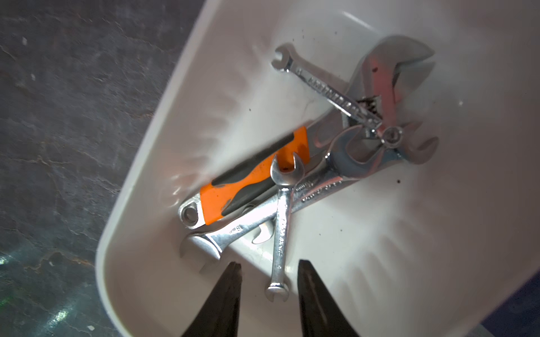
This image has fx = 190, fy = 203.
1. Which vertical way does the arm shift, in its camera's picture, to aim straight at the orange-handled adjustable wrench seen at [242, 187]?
Up.
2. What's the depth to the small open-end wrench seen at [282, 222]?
Approximately 145mm.
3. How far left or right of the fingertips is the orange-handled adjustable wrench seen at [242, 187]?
Left 19mm.
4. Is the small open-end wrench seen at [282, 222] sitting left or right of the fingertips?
Right.
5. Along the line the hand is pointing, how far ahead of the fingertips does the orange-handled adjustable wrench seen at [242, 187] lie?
Approximately 58mm.
